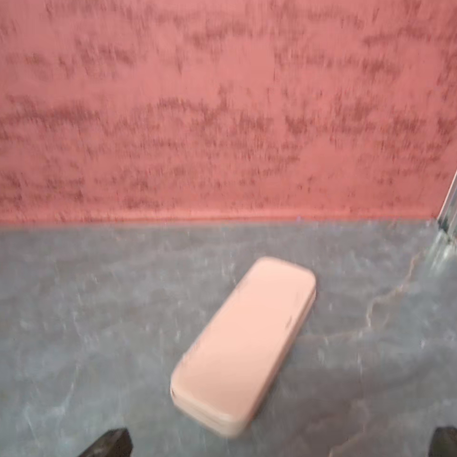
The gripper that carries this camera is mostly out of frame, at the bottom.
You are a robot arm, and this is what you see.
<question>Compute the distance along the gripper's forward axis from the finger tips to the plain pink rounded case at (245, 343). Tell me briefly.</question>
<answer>Close to 149 millimeters.</answer>
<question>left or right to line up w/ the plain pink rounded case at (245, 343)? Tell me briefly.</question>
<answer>My answer: left.</answer>
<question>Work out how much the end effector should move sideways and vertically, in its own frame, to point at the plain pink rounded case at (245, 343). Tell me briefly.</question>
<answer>It's 27 millimeters left and 84 millimeters down.</answer>
